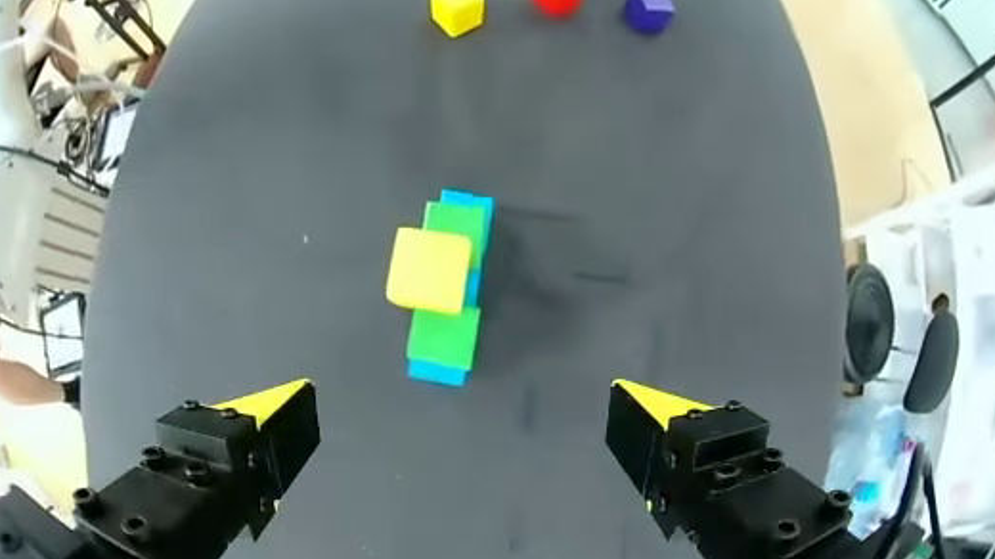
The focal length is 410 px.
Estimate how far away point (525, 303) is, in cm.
24.7
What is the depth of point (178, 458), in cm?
5.6
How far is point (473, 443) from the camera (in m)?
0.23
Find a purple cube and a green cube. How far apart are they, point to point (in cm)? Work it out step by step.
Purple cube: at (649, 8), depth ≈ 27.0 cm
Green cube: at (441, 339), depth ≈ 18.4 cm
Difference in the image plane ≈ 28.6 cm
Depth difference = 27.0 − 18.4 = 8.6 cm
Distance = √(difference in the image plane² + depth difference²) = √(28.6² + 8.6²) = 29.9 cm
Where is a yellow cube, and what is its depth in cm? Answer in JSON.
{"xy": [458, 4], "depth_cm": 26.0}
